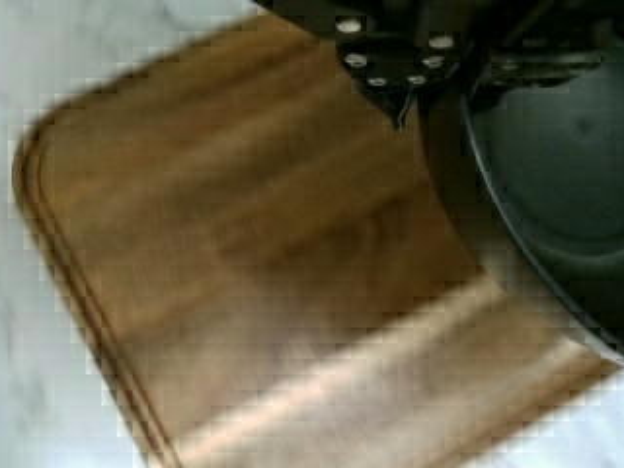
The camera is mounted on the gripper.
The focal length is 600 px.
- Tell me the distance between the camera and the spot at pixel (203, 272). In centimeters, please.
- Looks like 35.0 centimetres.
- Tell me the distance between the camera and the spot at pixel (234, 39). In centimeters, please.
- Looks like 38.2 centimetres.
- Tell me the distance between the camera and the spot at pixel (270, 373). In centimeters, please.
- Looks like 34.2 centimetres.
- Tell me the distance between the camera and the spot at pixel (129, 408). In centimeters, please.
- Looks like 33.3 centimetres.
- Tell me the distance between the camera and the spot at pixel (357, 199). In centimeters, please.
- Looks like 36.7 centimetres.
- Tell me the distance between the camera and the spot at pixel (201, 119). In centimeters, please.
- Looks like 36.8 centimetres.
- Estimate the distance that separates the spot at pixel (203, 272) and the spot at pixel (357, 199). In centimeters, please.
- Around 10.2 centimetres, point to point.
